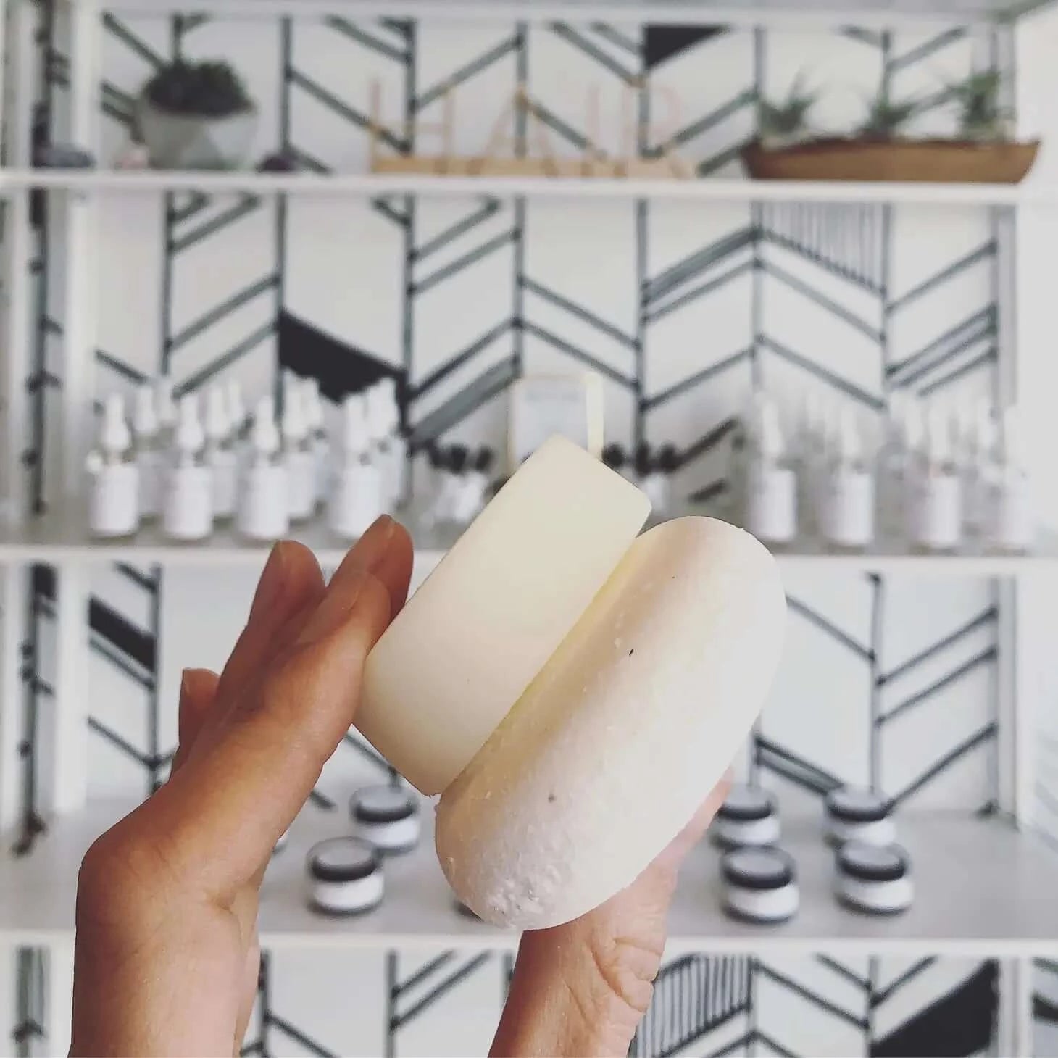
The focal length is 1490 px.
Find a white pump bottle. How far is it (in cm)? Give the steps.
Pixel: (264, 480)
Edge pixels: (264, 540), (266, 397)
Size in the image = sqrt((266 - 264)^2 + (540 - 397)^2) = 143 px
Real size ≈ 13.3 cm
Depth = focal length * real size / size in the image = 1490 * 13.3 / 143 = 138.6 cm
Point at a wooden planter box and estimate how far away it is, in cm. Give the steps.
Pixel: (894, 160)
Edge pixels: (744, 160), (1034, 160)
Size in the image = 1034 - 744 = 290 px
Real size ≈ 27.4 cm
Depth = focal length * real size / size in the image = 1490 * 27.4 / 290 = 140.8 cm
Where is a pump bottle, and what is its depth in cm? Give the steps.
Pixel: (188, 478)
Edge pixels: (188, 393), (188, 540)
Size in the image = 540 - 393 = 147 px
Real size ≈ 13.7 cm
Depth = focal length * real size / size in the image = 1490 * 13.7 / 147 = 138.9 cm
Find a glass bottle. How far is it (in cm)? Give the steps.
Pixel: (113, 476)
Edge pixels: (112, 538), (113, 393)
Size in the image = sqrt((113 - 112)^2 + (538 - 393)^2) = 145 px
Real size ≈ 13.5 cm
Depth = focal length * real size / size in the image = 1490 * 13.5 / 145 = 138.7 cm
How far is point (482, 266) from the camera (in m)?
1.582
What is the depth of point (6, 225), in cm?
153.6
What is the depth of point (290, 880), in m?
1.446
